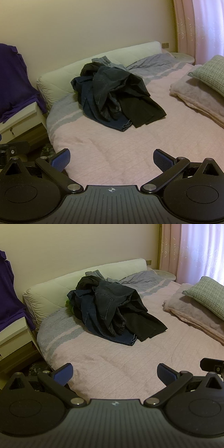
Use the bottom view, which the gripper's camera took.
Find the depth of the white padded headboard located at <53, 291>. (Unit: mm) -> 891 millimetres.
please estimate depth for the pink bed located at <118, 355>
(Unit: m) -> 0.689 metres.
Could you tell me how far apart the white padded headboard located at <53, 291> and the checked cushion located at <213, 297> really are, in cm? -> 119.3 centimetres.
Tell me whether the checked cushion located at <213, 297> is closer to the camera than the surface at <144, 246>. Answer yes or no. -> Yes.
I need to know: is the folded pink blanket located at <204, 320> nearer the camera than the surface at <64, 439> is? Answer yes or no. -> No.
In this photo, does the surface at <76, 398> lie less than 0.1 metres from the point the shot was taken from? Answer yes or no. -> Yes.
